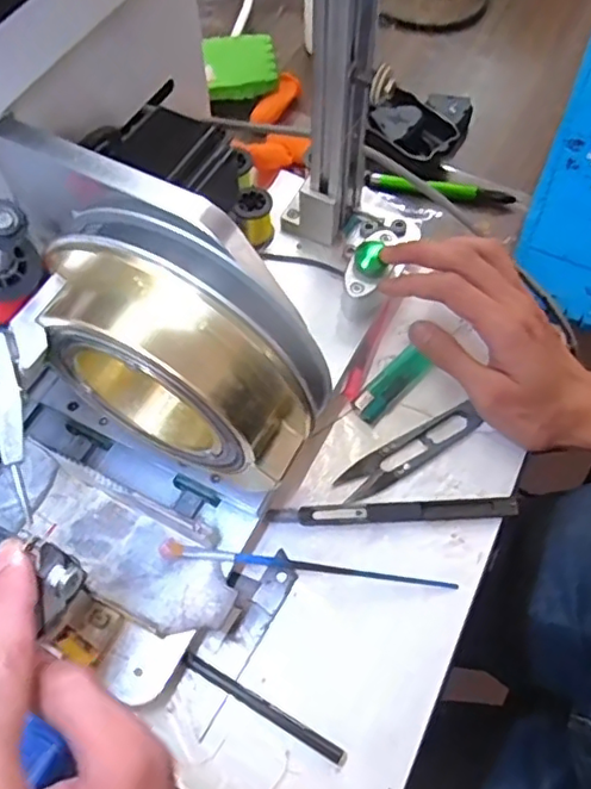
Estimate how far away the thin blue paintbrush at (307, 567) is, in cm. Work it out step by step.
Opposite edges: (159, 548), (457, 584)
True size across the line of sight ≈ 16.6 cm
Size in pixels = √((457 − 159)² + (584 − 548)²) = 300 px
Focal length ≈ 660 px
Depth = focal length × true size ÷ size in pixels = 660 × 16.6 ÷ 300 = 36.5 cm
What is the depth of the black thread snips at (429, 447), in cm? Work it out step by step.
Opposite edges: (334, 487), (472, 406)
True size across the line of sight ≈ 9.9 cm
Size in pixels = √((472 − 334)² + (487 − 406)²) = 160 px
Depth = focal length × true size ÷ size in pixels = 660 × 9.9 ÷ 160 = 40.8 cm
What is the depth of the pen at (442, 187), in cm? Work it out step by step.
Opposite edges: (365, 179), (515, 200)
True size across the line of sight ≈ 11.7 cm
Size in pixels = √((515 − 365)² + (200 − 179)²) = 151 px
Depth = focal length × true size ÷ size in pixels = 660 × 11.7 ÷ 151 = 51.1 cm
